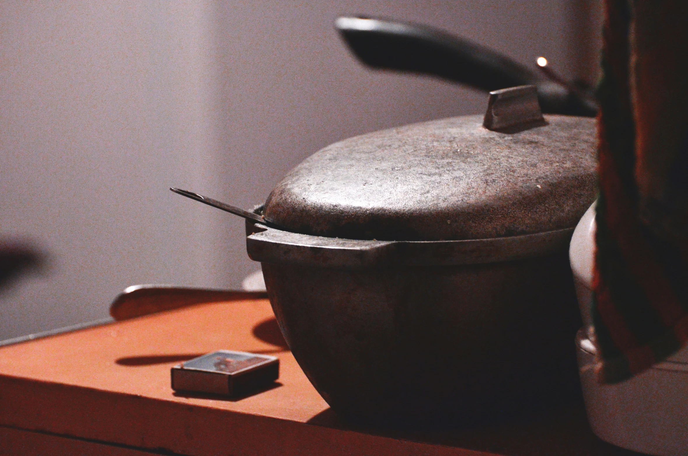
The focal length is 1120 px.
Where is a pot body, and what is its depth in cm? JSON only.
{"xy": [424, 329], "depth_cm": 64.2}
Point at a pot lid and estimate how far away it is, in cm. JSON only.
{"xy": [445, 182], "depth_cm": 65.1}
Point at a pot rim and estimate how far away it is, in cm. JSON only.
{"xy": [395, 251], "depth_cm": 62.4}
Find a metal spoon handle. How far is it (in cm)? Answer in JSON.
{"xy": [226, 207], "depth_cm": 67.3}
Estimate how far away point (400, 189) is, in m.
0.649
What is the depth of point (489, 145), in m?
0.694
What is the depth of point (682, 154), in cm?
47.7
